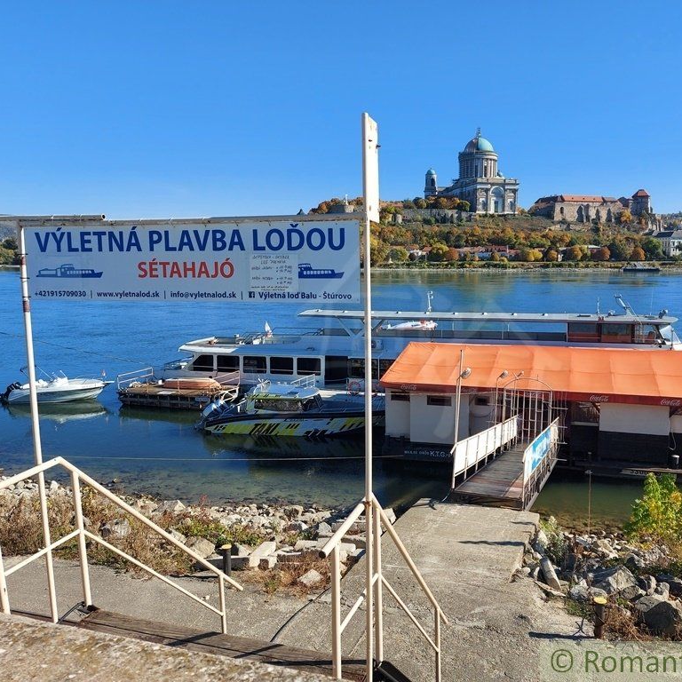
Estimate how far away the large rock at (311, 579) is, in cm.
745.5
